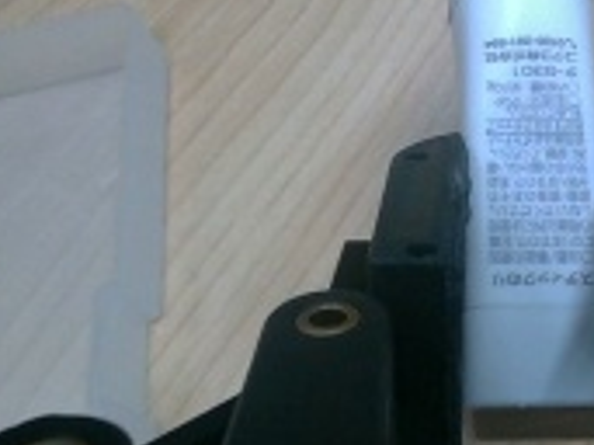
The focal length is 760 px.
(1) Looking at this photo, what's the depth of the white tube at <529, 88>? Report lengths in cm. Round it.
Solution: 10 cm
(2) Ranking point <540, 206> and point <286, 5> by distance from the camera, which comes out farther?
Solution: point <286, 5>
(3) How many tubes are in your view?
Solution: There is one tube in view.
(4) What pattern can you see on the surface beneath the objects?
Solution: It has a light wood grain with streaks running diagonally.
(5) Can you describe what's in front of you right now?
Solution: I see a pale wooden surface with a translucent plastic case on the left and a white tube with dark Japanese print on the right. Black parts that look like my gripper reach up from the bottom, with one part right beside the tube.
